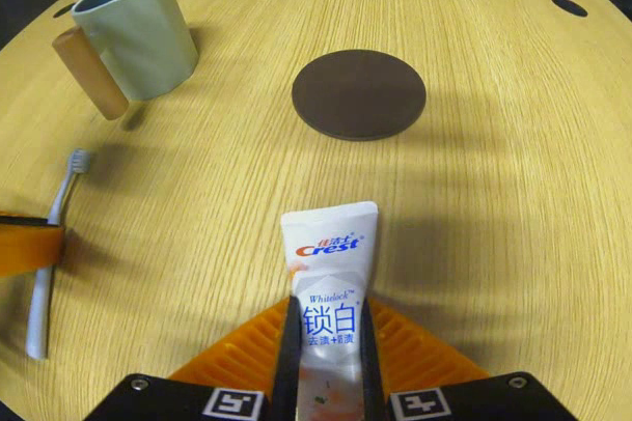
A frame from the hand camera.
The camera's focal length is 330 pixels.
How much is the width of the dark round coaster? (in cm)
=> 8.5 cm
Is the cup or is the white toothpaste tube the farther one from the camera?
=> The cup
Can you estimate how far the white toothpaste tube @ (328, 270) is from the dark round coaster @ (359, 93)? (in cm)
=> 12.2 cm
